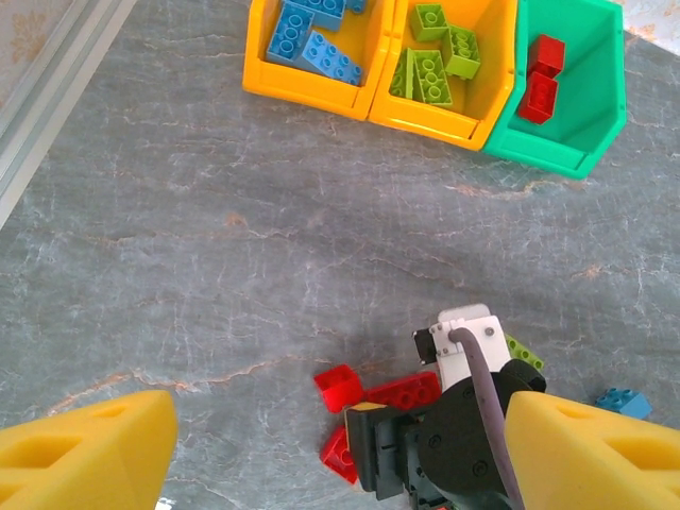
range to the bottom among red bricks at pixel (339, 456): 0.336 m
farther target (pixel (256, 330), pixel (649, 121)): pixel (649, 121)
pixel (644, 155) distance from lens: 0.502 m
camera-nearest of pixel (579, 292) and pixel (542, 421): pixel (542, 421)
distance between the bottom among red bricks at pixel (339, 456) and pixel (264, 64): 0.341 m
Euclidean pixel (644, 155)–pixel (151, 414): 0.608 m
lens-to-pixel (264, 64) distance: 0.371 m
